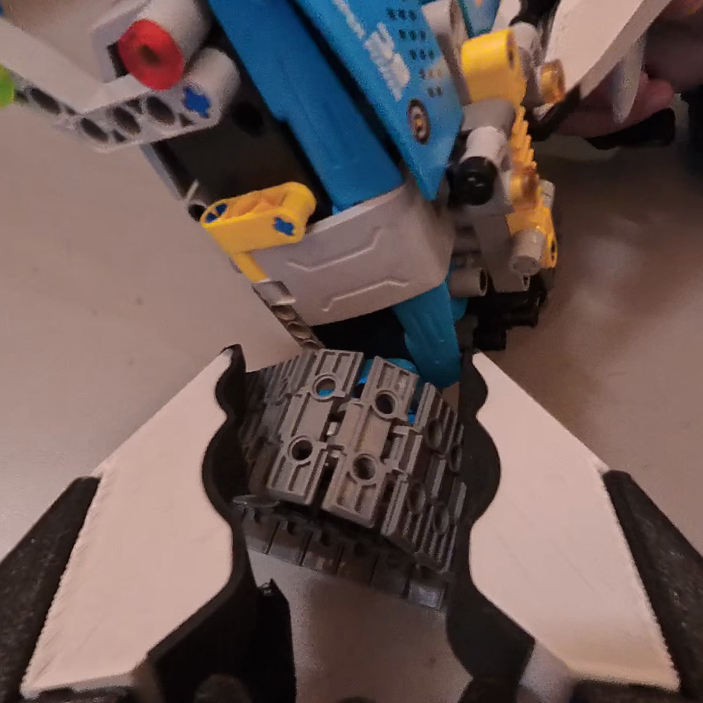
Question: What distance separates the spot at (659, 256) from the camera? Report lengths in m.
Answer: It's roughly 0.259 m from the lens.

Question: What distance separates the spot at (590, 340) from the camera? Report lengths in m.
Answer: It's roughly 0.230 m from the lens.

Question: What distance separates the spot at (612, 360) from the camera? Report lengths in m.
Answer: It's roughly 0.226 m from the lens.

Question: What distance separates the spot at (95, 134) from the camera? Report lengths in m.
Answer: It's roughly 0.097 m from the lens.

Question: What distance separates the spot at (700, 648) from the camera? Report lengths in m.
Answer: It's roughly 0.060 m from the lens.

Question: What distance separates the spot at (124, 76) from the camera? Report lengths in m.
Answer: It's roughly 0.087 m from the lens.

